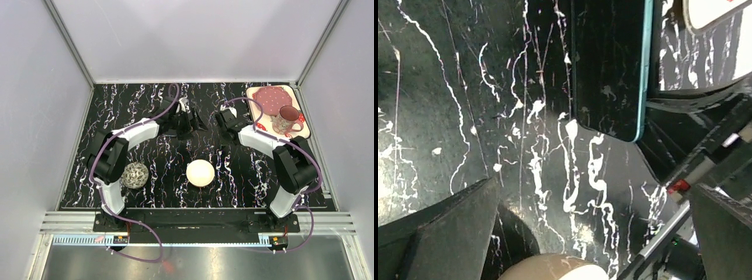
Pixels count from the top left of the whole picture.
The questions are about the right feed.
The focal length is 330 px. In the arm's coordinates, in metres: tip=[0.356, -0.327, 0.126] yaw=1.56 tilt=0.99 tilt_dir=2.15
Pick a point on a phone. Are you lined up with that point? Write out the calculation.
Phone: pixel (611, 34)
Where the gripper would land if it went straight down: (462, 134)
Gap right in the picture ≈ 0.096 m
Gap up in the picture ≈ 0.061 m
Picture right, in the arm's axes = (cos(yaw), sin(yaw)) = (cos(1.56), sin(1.56)) = (0.011, 1.000)
Picture up, in the arm's axes = (-sin(yaw), cos(yaw)) = (-1.000, 0.011)
Move = gap right × picture right + gap up × picture up = 0.096 × (0.011, 1.000) + 0.061 × (-1.000, 0.011) = (-0.060, 0.097) m
New position = tip + move = (0.356, -0.327) + (-0.060, 0.097) = (0.296, -0.230) m
Distance to move = √((-0.060)² + 0.097²) = 0.114 m
Lined up (within 0.02 m)? 0.114 ≥ 0.02, so no
